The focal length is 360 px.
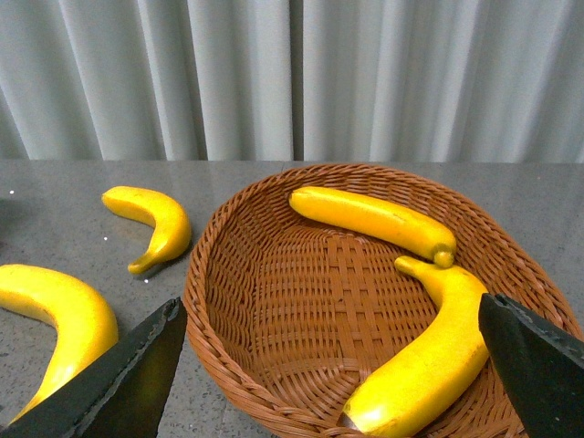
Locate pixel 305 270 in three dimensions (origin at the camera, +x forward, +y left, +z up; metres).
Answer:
(0.349, -0.012, -0.045)

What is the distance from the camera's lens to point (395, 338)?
277 mm

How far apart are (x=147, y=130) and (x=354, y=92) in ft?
1.239

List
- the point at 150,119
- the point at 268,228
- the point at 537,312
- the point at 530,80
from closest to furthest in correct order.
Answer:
the point at 537,312 → the point at 268,228 → the point at 530,80 → the point at 150,119

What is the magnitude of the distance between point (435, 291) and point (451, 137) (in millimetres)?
417

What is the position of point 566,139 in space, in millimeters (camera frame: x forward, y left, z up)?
(622, -473, 146)

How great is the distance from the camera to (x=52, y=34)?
57.7 centimetres

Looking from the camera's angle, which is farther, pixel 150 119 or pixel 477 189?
pixel 150 119

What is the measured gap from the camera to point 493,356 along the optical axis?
96 mm

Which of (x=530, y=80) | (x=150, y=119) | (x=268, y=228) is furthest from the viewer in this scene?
(x=150, y=119)

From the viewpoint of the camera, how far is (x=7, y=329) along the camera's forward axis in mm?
302

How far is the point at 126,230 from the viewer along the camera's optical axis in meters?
0.438

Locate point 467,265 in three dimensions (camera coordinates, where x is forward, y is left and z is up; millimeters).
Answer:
(324, -157, -38)

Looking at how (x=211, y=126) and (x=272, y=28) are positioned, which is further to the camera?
(x=211, y=126)

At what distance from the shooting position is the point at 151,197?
43.3 centimetres

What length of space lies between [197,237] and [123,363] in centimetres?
35.8

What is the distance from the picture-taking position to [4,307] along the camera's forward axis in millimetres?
323

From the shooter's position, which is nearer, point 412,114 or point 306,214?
point 306,214

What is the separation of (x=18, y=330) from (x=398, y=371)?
0.305 meters

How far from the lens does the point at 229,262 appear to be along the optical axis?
31.7cm

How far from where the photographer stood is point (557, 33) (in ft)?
1.733

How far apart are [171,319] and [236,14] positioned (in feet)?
1.922

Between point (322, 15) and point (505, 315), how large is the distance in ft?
1.808
